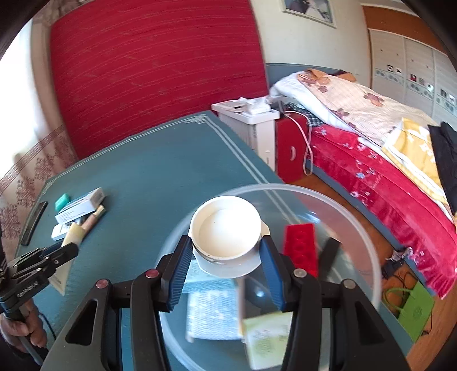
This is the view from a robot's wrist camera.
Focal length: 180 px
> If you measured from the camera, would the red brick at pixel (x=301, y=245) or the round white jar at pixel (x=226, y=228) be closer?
The round white jar.
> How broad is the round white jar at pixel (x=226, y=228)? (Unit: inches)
Around 1.9 in.
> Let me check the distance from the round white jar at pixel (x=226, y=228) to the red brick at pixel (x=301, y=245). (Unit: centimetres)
Around 8.5 cm.
